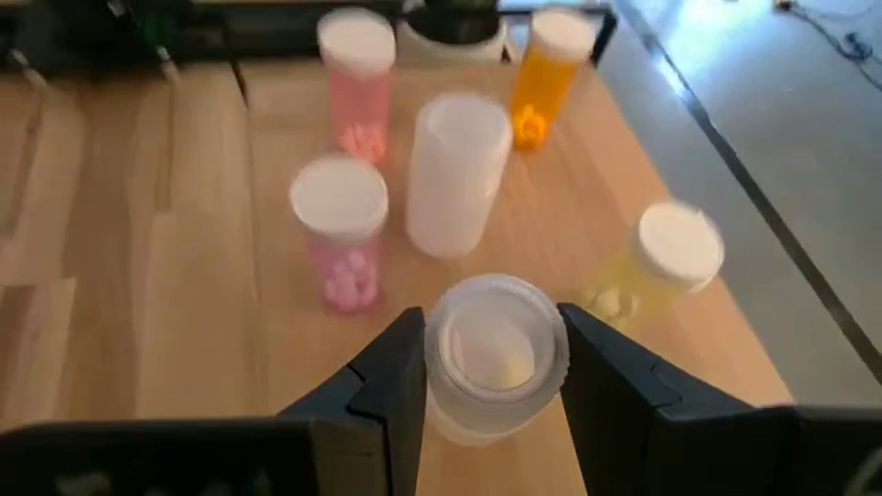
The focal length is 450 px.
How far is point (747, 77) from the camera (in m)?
2.074
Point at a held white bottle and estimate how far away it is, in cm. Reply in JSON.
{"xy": [495, 350], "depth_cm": 9.6}
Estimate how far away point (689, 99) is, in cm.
192.7
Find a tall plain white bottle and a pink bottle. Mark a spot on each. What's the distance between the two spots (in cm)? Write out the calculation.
Tall plain white bottle: pixel (452, 171), depth ≈ 14.4 cm
Pink bottle: pixel (339, 226), depth ≈ 11.9 cm
Offset in the image plane ≈ 3.6 cm
Depth offset = 14.4 - 11.9 = 2.5 cm
Distance = sqrt(offset in the image plane^2 + depth offset^2) = sqrt(3.6^2 + 2.5^2) = 4.4 cm
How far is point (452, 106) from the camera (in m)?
0.145
